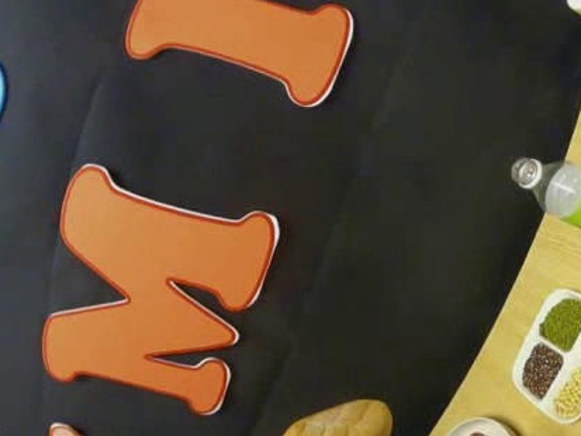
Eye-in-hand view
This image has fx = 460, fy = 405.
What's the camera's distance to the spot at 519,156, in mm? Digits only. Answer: 631
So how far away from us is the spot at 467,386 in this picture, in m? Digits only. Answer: 0.693
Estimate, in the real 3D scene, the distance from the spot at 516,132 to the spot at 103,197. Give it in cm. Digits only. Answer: 61.9
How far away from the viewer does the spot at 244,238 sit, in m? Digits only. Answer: 0.612
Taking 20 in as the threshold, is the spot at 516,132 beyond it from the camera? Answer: yes
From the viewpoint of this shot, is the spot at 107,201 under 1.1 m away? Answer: yes
